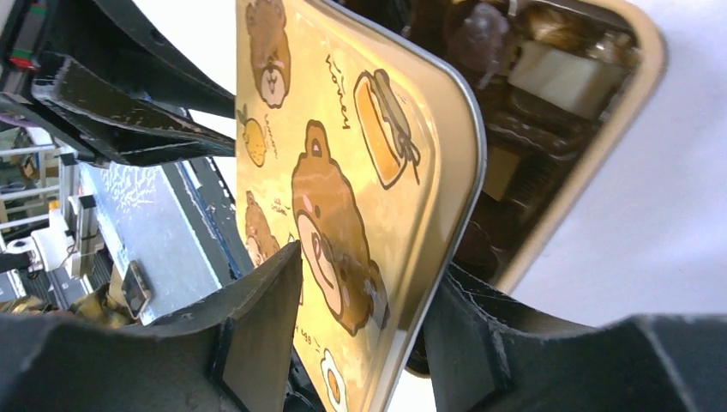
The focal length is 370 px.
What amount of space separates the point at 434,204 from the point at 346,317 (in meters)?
0.073

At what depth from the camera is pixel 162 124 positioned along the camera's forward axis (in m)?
0.213

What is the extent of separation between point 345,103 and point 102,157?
0.658 ft

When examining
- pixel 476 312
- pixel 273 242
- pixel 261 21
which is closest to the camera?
pixel 476 312

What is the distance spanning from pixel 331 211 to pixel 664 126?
0.447 feet

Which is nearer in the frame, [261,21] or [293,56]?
[293,56]

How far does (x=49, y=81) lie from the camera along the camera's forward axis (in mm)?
164

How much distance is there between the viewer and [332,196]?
0.140m

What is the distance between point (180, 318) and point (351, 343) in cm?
8.3

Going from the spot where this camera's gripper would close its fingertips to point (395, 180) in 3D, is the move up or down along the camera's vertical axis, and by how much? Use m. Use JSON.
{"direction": "up", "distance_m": 0.024}

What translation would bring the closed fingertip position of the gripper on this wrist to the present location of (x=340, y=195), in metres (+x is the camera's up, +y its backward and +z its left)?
(0.021, 0.016, 0.006)

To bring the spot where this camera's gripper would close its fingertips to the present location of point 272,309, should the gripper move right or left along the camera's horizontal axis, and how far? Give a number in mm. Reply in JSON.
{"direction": "left", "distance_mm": 22}

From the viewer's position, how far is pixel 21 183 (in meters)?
3.876

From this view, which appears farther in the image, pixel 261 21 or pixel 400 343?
pixel 261 21

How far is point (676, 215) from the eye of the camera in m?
0.150

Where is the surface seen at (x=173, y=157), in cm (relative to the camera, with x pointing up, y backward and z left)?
(3.5, -25.6, 13.0)

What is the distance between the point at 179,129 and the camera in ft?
0.723

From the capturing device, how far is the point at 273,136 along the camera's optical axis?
0.187 meters

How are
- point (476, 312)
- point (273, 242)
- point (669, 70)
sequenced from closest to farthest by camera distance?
point (476, 312), point (669, 70), point (273, 242)

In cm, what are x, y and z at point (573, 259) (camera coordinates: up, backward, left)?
(-2.6, -18.2, -10.4)

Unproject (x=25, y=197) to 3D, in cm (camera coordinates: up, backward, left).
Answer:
(9.9, -380.6, 348.3)

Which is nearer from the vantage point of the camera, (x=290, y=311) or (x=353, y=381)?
(x=290, y=311)

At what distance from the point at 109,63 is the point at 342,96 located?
169 millimetres

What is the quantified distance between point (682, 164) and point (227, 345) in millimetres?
175

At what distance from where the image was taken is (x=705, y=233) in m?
0.146

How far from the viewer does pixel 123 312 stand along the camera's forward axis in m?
1.065

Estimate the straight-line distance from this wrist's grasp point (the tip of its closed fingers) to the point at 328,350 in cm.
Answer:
5.3
